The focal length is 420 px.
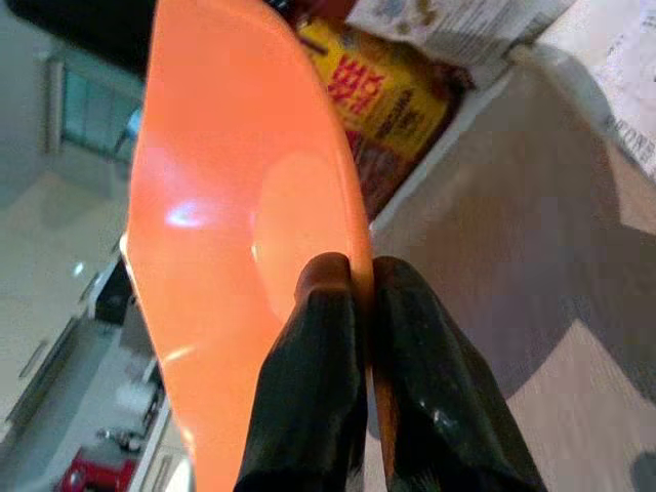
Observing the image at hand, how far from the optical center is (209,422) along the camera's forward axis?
212mm

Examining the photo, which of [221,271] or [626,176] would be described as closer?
[626,176]

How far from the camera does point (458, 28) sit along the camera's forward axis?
0.207 metres

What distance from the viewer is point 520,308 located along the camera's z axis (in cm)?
14.6

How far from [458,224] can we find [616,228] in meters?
0.088

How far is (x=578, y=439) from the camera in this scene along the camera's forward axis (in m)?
0.110

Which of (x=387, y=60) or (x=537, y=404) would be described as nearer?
(x=537, y=404)

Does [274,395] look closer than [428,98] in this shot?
Yes

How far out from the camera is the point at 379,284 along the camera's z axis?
81 mm

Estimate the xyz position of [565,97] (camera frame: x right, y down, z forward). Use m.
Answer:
(0.099, -0.059, 0.170)

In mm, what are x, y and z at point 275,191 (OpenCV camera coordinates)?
(-24, -25, 203)

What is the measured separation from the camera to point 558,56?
0.187 meters

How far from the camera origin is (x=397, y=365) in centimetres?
6.5

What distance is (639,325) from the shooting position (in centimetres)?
10.6

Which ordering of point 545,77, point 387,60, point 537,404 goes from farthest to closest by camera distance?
point 387,60 → point 545,77 → point 537,404

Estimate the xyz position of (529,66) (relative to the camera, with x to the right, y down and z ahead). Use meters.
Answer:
(0.101, -0.087, 0.205)

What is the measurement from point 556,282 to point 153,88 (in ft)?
0.632

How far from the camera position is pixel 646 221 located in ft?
0.380

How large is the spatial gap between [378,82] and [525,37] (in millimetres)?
85

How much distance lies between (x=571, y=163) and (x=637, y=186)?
3.1 cm

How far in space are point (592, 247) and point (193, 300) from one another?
0.200m

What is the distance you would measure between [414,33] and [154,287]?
20.3cm

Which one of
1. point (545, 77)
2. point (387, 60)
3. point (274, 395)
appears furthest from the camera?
point (387, 60)
